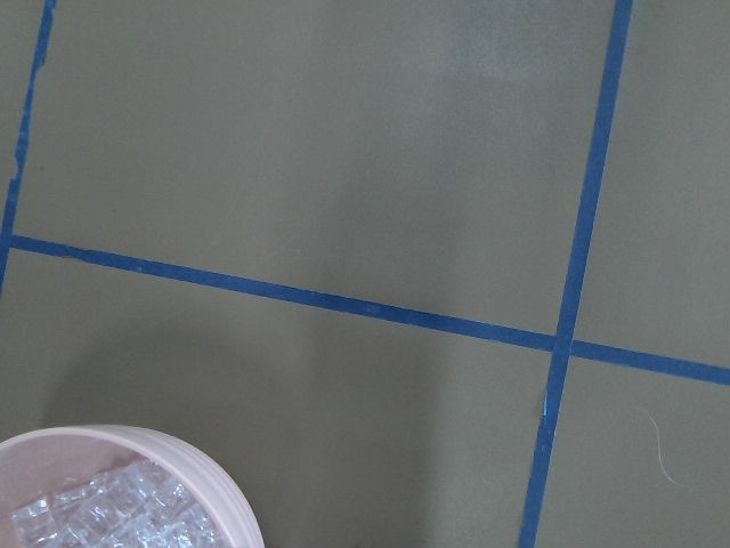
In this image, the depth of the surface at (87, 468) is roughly 34.9cm.
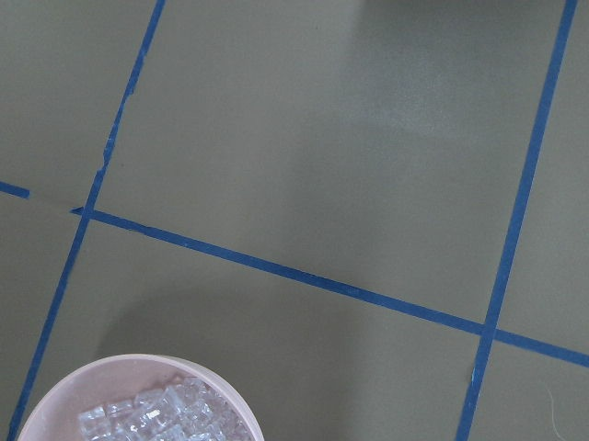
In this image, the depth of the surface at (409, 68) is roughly 41.6cm.
